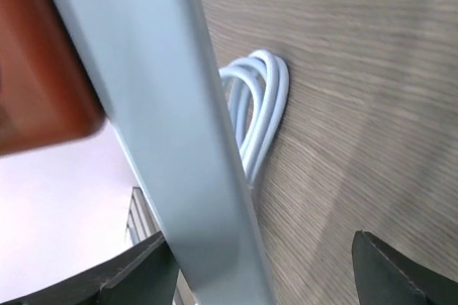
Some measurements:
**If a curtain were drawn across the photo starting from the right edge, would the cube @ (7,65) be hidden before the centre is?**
no

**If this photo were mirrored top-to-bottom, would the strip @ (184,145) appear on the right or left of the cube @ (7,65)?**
right

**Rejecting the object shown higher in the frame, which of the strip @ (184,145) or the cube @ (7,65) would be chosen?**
the strip

